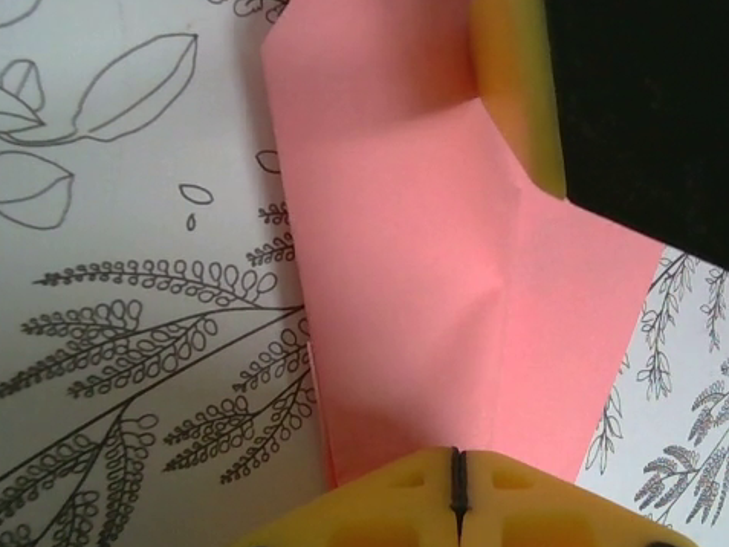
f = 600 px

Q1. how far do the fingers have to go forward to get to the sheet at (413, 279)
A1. 1.6 cm.

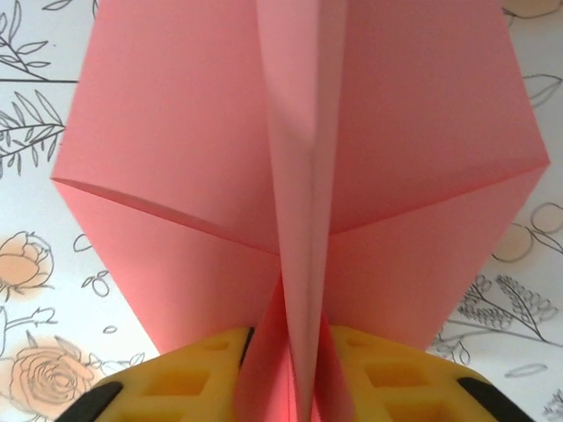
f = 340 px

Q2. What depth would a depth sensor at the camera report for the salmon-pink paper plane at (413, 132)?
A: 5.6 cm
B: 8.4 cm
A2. B

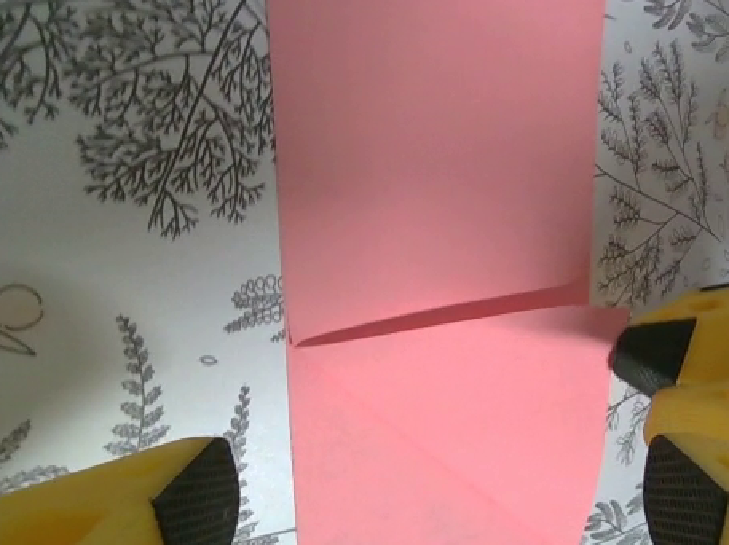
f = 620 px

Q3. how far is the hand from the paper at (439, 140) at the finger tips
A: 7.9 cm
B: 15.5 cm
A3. A

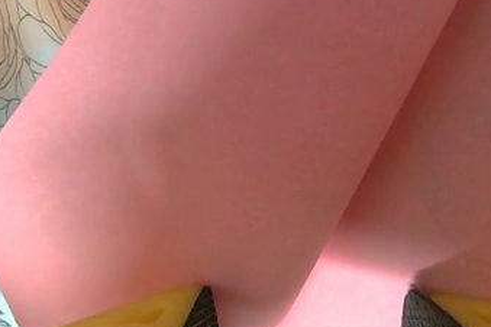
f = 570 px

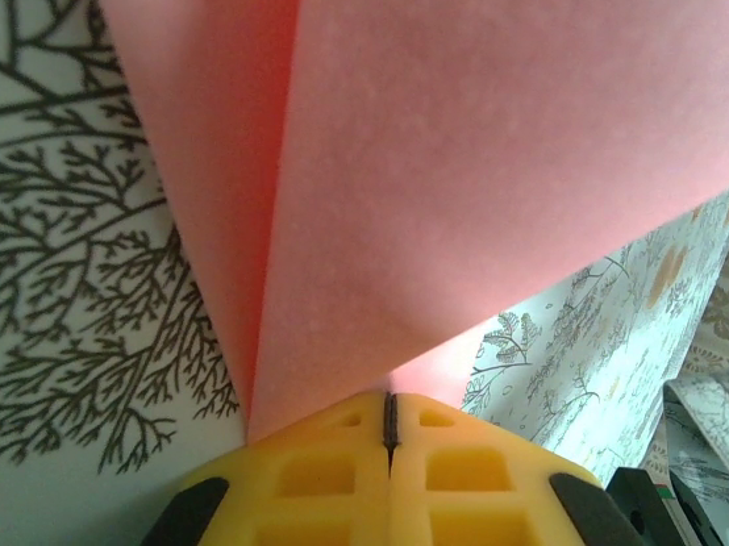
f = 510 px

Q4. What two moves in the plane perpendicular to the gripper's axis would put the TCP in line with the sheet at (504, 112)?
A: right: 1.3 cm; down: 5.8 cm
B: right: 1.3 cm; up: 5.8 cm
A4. B

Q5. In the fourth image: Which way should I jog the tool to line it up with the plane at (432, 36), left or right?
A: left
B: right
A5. B

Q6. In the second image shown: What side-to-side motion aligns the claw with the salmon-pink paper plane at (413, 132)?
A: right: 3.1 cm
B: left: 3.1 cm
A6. A

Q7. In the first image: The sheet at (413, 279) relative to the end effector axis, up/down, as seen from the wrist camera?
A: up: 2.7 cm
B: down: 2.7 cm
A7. A

